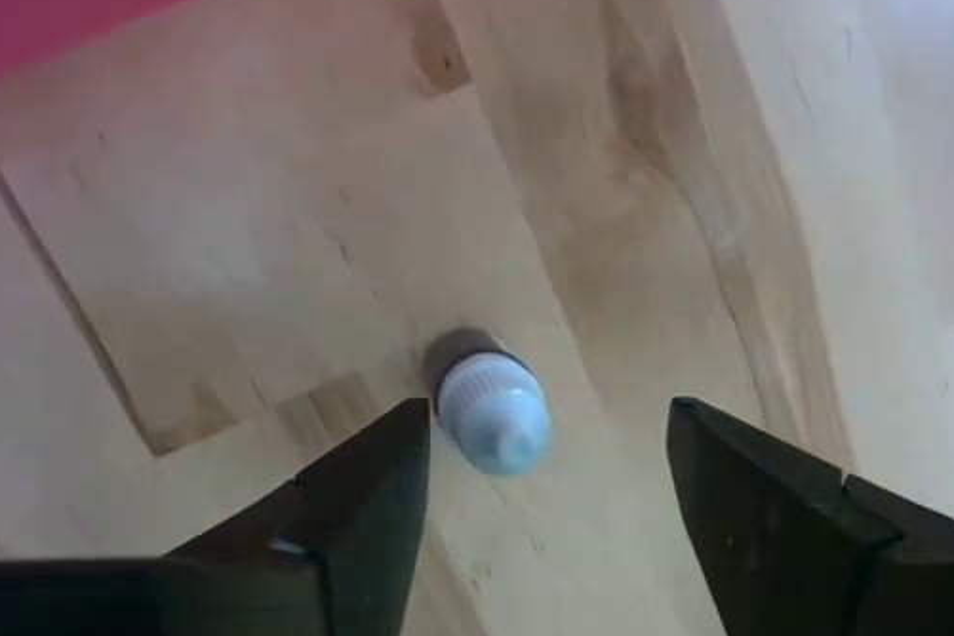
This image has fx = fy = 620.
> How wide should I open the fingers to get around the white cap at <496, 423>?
around 0.9 in
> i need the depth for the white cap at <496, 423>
around 4.2 in
